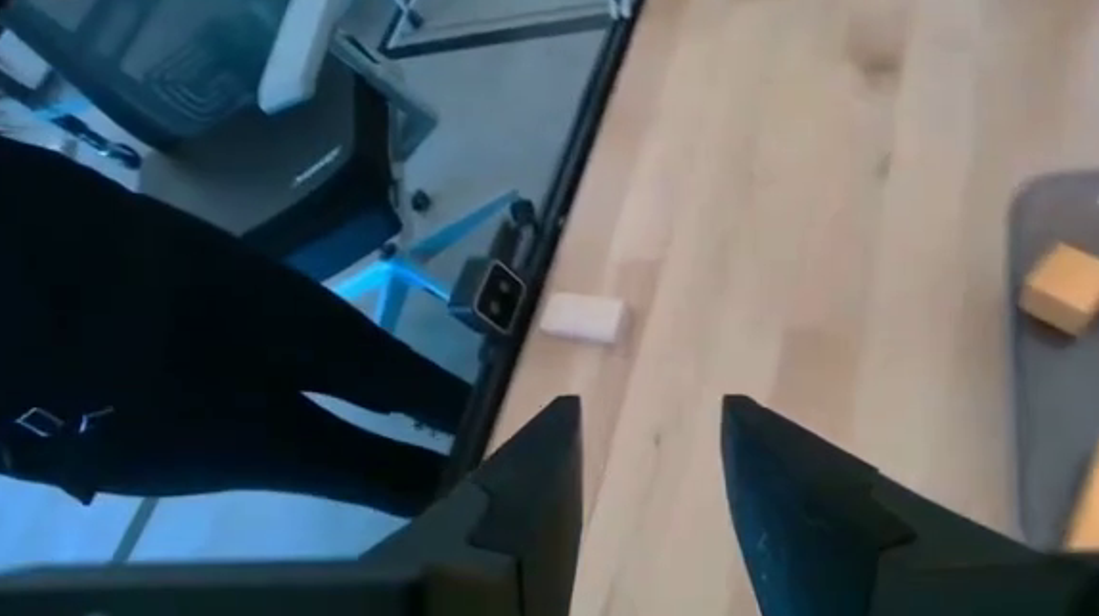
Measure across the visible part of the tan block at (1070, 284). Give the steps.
True span ~ 3.8 cm
Edge pixels: (1051, 323), (1086, 253)
Span in the image = sqrt((1086 - 1051)**2 + (323 - 253)**2) = 78 px
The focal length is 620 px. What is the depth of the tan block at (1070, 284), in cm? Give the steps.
Depth = focal length * true span / span in the image = 620 * 3.8 / 78 = 30.2 cm
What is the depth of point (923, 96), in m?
0.424
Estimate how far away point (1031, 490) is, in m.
0.301
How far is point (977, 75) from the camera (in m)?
0.413
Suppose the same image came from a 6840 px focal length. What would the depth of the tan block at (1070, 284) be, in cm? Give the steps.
Depth = focal length * true span / span in the image = 6840 * 3.8 / 78 = 333.2 cm
